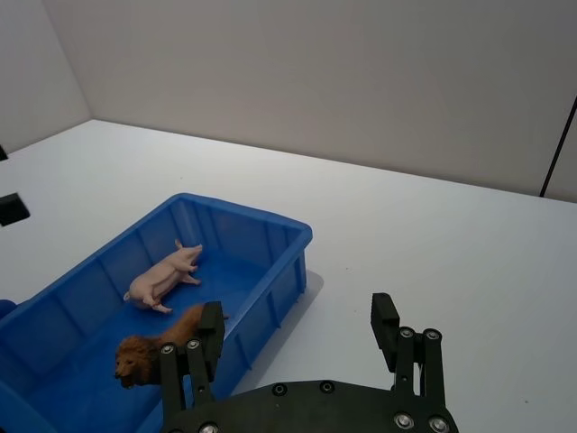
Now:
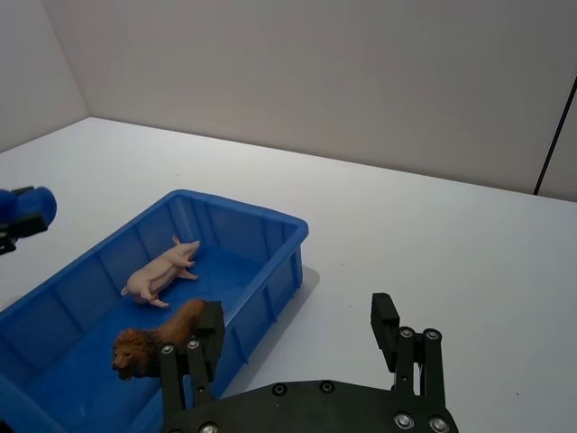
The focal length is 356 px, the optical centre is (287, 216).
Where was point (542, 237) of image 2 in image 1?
[548, 240]
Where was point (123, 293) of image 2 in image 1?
[126, 298]
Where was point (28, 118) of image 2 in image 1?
[30, 122]
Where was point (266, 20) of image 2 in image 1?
[268, 22]
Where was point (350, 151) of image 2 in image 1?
[352, 153]
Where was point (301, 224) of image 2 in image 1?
[305, 228]
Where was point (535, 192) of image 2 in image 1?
[542, 194]
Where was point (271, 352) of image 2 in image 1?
[275, 358]
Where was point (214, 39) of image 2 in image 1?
[215, 41]
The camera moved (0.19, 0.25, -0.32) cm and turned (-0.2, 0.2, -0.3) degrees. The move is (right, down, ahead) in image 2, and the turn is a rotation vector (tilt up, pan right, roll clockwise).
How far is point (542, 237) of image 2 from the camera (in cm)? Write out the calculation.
In image 1: (548, 240)
Lens distortion: small
Without the rotation = (548, 240) rotated by (0.2, -0.2, 0.3) degrees = (546, 240)
Disparity in x = 546 - 542 = 4 px, too small to triangulate
Depth by eye ~ 37.9 cm
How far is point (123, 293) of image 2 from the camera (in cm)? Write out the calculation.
In image 1: (126, 298)
Lens distortion: small
Without the rotation = (126, 298) rotated by (0.2, -0.2, 0.3) degrees = (124, 296)
Disparity in y = 296 - 293 = 3 px, too small to triangulate
Depth by eye ~ 36.3 cm
